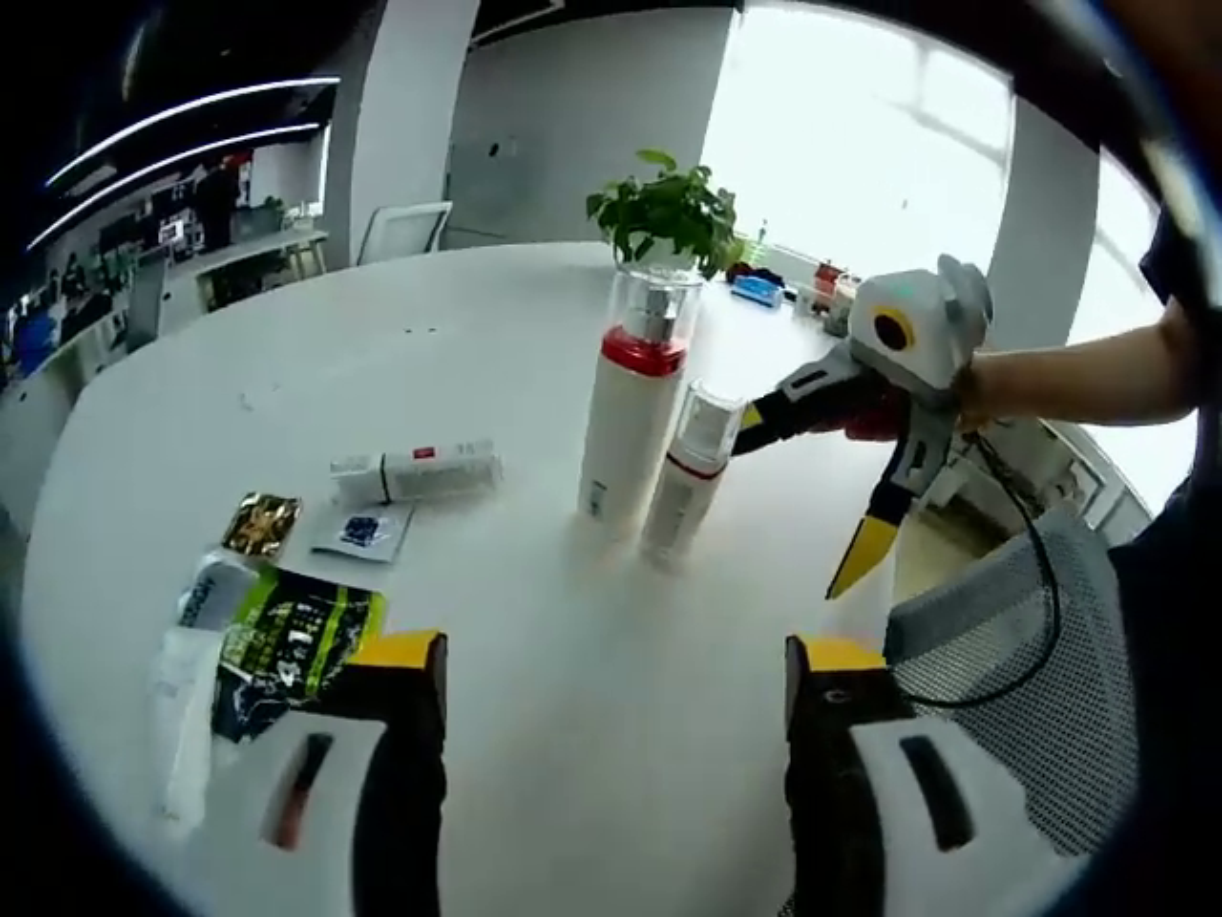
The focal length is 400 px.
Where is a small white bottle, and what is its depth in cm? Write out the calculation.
Position in the image: (697, 457)
Edges: (663, 465), (719, 485)
Size in the image = sqrt((719 - 663)**2 + (485 - 465)**2) = 59 px
Physical size ~ 3.0 cm
Depth = focal length * physical size / size in the image = 400 * 3.0 / 59 = 20.3 cm
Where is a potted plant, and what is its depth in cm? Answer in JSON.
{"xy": [669, 220], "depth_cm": 75.4}
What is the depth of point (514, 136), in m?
2.335
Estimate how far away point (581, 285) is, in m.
0.793
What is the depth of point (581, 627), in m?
0.205
